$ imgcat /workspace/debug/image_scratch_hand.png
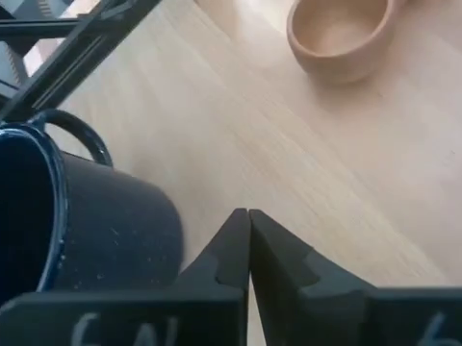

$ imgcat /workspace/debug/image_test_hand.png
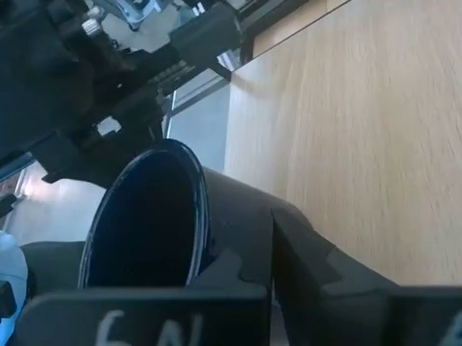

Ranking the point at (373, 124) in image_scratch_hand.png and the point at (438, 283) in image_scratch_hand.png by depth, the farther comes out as the point at (373, 124) in image_scratch_hand.png.
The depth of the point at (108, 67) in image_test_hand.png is 14.5 centimeters.
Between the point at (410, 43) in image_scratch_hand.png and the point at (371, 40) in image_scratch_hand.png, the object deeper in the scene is the point at (410, 43) in image_scratch_hand.png.
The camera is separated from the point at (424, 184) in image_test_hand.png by 13.0 centimeters.
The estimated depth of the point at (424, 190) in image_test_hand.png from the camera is 12.9 centimeters.
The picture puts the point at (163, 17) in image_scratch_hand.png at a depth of 24.0 centimeters.
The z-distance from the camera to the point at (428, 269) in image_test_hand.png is 12.0 centimeters.
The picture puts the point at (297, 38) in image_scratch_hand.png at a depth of 29.0 centimeters.
